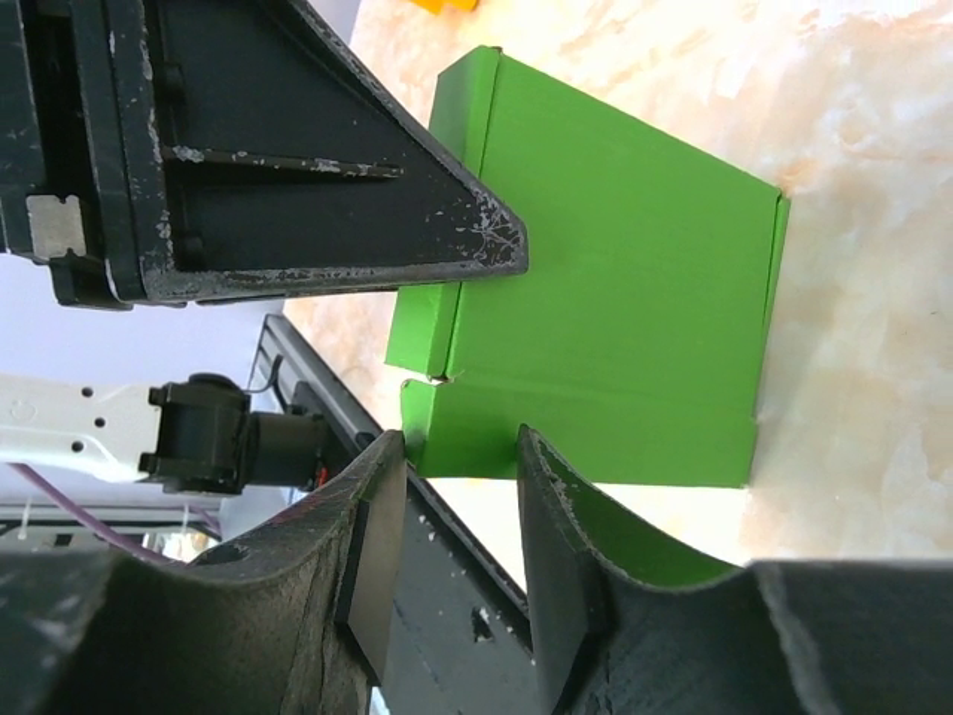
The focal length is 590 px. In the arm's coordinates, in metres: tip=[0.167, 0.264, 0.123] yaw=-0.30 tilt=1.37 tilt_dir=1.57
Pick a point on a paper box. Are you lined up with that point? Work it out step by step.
Paper box: pixel (611, 298)
Spot straight below the gripper: (461, 441)
Gap right in the picture ≈ 0.024 m
Gap up in the picture ≈ 0.040 m
Picture right, in the arm's axes = (cos(yaw), sin(yaw)) = (cos(-0.30), sin(-0.30)) = (0.955, -0.296)
Picture up, in the arm's axes = (-sin(yaw), cos(yaw)) = (0.296, 0.955)
Move = gap right · picture right + gap up · picture up = 0.024 · (0.955, -0.296) + 0.040 · (0.296, 0.955) = (0.035, 0.031) m
New position = tip + move = (0.167, 0.264) + (0.035, 0.031) = (0.202, 0.295) m
Distance to move = √(0.035² + 0.031²) = 0.047 m
Lined up (within 0.02 m)? 0.047 ≥ 0.02, so no
